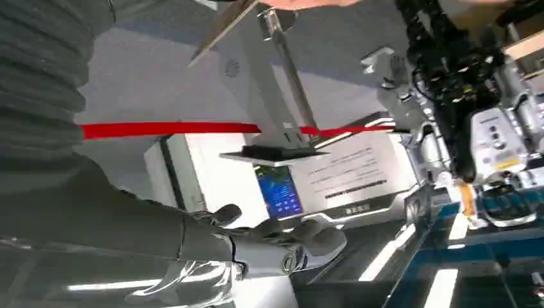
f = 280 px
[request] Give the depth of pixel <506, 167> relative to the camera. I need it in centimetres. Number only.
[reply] 149.3
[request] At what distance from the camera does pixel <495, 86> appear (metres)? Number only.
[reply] 1.670
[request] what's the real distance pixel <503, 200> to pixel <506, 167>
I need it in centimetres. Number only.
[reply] 25.1
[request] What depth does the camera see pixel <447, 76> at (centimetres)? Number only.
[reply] 164.8
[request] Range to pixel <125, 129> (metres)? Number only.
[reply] 0.869
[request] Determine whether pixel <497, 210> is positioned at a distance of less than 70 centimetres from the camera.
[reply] nope
